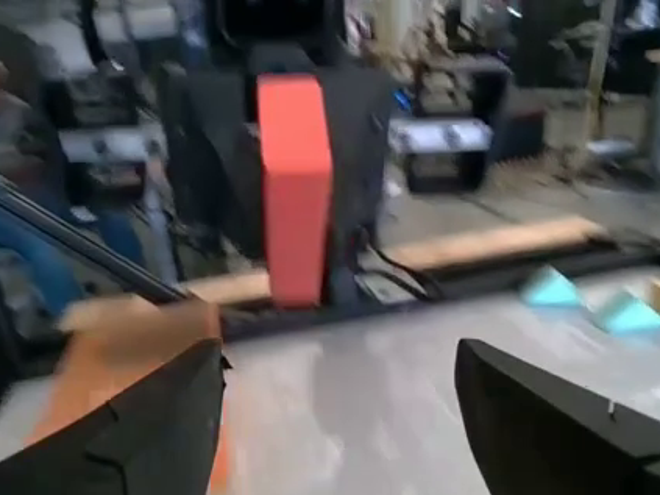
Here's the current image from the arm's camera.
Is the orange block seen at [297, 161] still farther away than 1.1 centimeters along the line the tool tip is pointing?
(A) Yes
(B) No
(A)
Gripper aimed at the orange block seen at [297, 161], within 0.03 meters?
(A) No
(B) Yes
(A)
